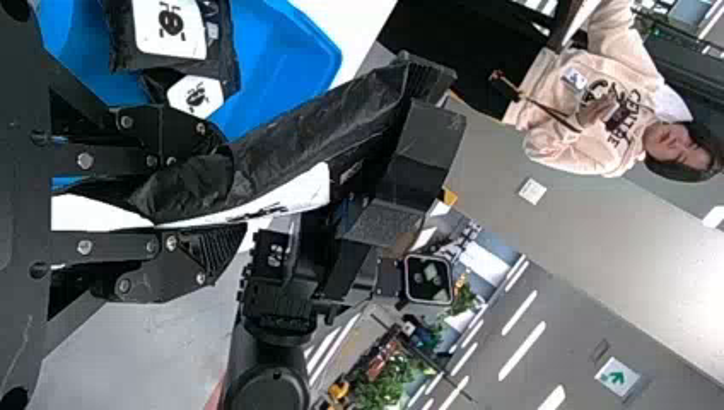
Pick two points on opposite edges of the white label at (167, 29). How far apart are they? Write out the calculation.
Physical size ≈ 6.2 cm
Edge pixels: (135, 29), (204, 29)
Apparent size = 204 - 135 = 69 px
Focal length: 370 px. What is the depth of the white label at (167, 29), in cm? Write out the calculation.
Distance from the camera = focal length × physical size / apparent size = 370 × 6.2 / 69 = 33.2 cm
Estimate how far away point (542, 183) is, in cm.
223.7
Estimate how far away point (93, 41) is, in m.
0.33
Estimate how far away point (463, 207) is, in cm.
243.7
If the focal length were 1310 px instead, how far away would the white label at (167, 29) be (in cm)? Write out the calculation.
Distance from the camera = focal length × physical size / apparent size = 1310 × 6.2 / 69 = 117.7 cm
